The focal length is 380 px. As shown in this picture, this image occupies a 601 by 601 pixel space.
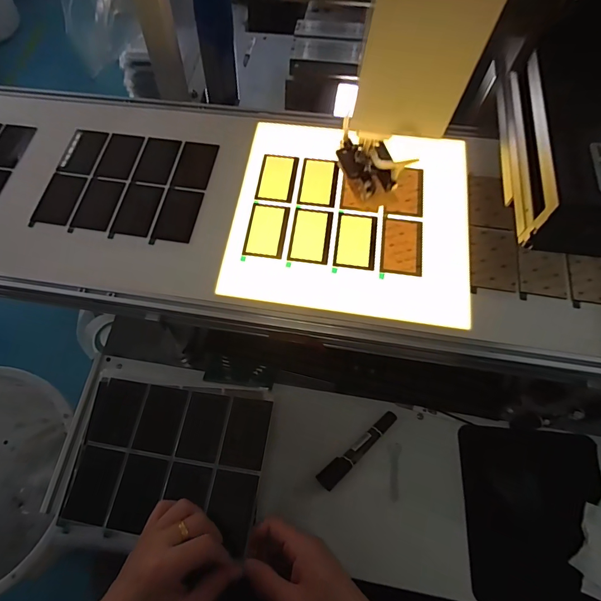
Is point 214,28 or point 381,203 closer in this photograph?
point 381,203

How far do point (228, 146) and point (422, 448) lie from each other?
0.51 metres

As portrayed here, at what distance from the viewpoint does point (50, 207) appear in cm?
50.6

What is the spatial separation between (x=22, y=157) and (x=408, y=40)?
0.53 meters

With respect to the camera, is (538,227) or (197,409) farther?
(197,409)

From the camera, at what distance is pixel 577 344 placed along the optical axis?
46.8 cm

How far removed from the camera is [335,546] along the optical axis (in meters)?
0.47

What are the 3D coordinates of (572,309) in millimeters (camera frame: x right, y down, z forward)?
(308, 15, 482)

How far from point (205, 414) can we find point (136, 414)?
90mm

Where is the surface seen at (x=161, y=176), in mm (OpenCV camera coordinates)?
(-201, -172, 549)

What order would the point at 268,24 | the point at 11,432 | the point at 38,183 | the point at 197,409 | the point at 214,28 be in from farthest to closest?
1. the point at 268,24
2. the point at 11,432
3. the point at 214,28
4. the point at 38,183
5. the point at 197,409

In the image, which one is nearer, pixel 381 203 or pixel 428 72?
pixel 428 72

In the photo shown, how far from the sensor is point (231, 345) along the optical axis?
57.0 cm

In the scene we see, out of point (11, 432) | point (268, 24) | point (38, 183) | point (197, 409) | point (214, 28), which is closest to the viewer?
point (197, 409)

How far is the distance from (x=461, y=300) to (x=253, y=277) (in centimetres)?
24.5

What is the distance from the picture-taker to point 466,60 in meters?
0.38

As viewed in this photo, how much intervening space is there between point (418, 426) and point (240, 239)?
0.36m

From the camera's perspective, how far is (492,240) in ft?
1.69

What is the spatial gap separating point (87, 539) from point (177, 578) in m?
0.15

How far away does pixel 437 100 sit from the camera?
412 mm

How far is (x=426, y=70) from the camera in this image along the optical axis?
1.289 feet

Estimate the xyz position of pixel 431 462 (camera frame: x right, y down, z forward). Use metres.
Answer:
(0.177, 0.226, 0.531)

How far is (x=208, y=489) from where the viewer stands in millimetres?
406
